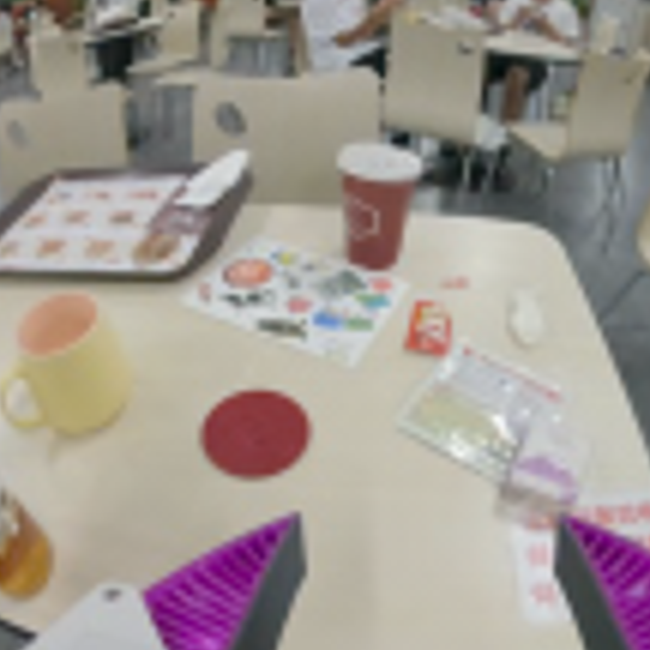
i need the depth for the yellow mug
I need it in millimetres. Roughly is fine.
~375 millimetres.
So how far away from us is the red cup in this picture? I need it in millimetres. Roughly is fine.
~548 millimetres.
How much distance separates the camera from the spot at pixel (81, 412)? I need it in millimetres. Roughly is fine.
~403 millimetres.
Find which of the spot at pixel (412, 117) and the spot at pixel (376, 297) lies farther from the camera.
The spot at pixel (412, 117).
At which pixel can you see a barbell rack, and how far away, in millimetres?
I don't see the barbell rack anywhere in the frame.
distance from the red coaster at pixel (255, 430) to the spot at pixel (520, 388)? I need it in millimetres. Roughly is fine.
~241 millimetres.
